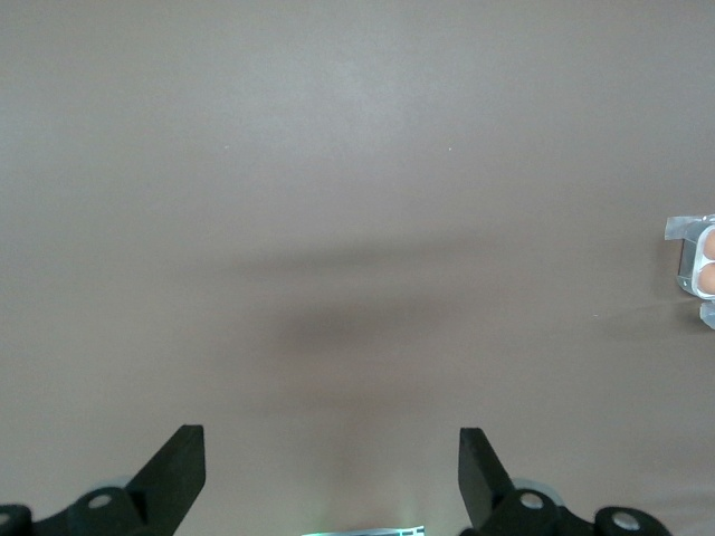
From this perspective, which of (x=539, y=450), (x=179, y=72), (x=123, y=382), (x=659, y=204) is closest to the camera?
(x=179, y=72)

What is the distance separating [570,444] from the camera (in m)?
0.655

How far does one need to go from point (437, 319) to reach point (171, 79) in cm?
45.1

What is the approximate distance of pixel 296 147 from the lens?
53.4 centimetres

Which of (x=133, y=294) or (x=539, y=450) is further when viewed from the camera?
(x=539, y=450)

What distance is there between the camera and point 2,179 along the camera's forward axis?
0.536 m

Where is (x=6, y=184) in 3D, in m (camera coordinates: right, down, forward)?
(-0.444, -0.110, 0.537)

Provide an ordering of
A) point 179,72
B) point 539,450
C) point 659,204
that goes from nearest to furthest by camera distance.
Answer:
1. point 179,72
2. point 659,204
3. point 539,450

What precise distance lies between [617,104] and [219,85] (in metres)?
0.485

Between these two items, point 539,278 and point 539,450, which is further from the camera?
point 539,450

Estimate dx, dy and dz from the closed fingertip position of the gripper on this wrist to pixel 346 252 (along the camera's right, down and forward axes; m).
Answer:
(-0.008, -0.088, 0.406)

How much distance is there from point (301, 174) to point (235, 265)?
148mm

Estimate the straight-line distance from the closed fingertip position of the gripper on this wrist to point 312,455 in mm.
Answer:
534

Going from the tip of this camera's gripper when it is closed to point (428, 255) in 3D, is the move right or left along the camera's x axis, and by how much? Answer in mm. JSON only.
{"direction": "right", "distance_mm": 99}

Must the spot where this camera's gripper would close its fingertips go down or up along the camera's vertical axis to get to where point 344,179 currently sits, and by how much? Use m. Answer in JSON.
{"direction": "up", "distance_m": 0.180}

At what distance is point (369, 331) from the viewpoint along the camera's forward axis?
0.599m

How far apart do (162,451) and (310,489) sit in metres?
0.595

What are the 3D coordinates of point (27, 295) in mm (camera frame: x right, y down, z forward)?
(-447, 30, 575)

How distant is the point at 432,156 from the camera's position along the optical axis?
21.30 inches

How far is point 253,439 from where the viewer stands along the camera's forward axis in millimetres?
640

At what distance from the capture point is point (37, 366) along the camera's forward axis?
60.3cm

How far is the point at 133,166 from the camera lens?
53.5 centimetres

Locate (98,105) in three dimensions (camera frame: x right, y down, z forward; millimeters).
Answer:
(-315, -201, 516)

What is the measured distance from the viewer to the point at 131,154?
1.744 feet

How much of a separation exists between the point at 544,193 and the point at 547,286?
0.414 ft

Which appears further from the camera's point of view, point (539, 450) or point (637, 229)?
point (539, 450)

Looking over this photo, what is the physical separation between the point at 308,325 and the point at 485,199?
28.8 cm
